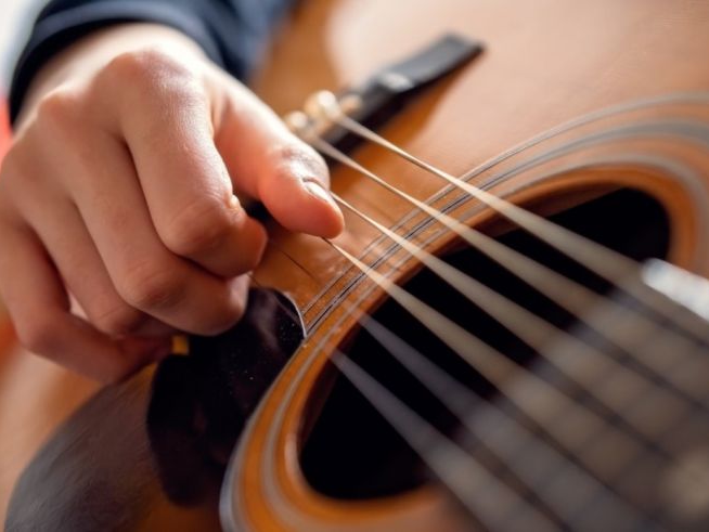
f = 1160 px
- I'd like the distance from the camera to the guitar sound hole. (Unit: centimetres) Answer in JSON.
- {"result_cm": 26.0}
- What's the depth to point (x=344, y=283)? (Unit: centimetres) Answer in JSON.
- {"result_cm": 25.9}
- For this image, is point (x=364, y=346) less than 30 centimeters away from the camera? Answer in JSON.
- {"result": true}
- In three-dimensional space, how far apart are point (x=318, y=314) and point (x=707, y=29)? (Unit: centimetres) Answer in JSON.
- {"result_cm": 10.6}
